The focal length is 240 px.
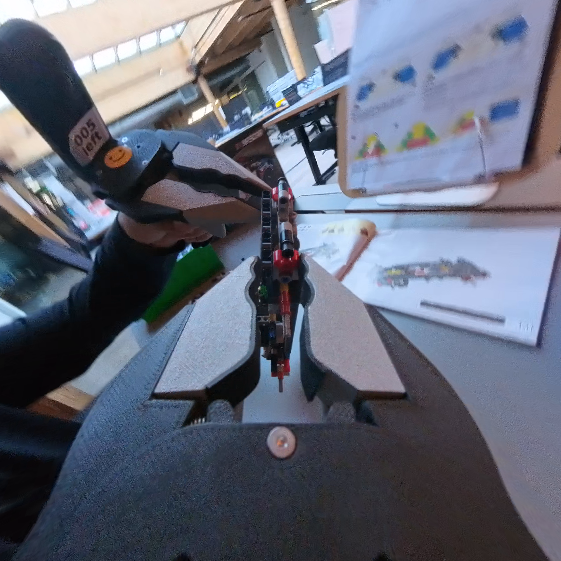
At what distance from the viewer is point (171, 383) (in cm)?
6.5

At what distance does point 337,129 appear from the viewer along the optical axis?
51.7 centimetres

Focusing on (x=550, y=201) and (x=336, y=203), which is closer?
(x=550, y=201)

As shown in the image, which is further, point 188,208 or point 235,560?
point 188,208

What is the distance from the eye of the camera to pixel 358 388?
0.210 feet

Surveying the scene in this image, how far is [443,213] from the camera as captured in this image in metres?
0.45

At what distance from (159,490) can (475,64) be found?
0.56m

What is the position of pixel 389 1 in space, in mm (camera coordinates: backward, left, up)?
(-414, -192, 491)

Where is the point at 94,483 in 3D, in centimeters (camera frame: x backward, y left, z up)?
(-4.7, 3.7, -4.0)

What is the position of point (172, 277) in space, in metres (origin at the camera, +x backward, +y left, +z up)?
(-0.638, 0.293, 0.008)

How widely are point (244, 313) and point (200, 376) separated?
0.094ft

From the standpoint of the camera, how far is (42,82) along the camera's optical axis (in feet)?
0.48

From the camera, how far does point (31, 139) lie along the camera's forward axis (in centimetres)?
496.9

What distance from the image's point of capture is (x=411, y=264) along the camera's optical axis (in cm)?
38.7

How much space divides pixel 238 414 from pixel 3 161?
7.46 meters

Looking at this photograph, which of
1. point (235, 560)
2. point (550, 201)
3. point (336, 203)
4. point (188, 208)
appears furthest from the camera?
point (336, 203)

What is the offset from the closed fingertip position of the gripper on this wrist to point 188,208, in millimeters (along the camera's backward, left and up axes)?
(-29, 71, 41)

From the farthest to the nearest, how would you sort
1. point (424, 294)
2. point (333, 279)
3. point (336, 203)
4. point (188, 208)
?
1. point (336, 203)
2. point (424, 294)
3. point (188, 208)
4. point (333, 279)

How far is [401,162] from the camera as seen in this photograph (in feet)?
1.46

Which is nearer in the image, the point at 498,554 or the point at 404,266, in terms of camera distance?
the point at 498,554

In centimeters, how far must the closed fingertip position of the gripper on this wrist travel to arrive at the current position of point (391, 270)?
30.9

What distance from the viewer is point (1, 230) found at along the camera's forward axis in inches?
163.85

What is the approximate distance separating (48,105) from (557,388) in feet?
1.51

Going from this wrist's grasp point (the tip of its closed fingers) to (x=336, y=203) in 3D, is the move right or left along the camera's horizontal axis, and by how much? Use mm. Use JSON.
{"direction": "right", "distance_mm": 163}

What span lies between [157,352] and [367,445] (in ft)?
0.21

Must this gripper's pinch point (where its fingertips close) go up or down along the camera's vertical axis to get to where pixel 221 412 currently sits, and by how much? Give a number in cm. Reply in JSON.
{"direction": "down", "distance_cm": 4.7}
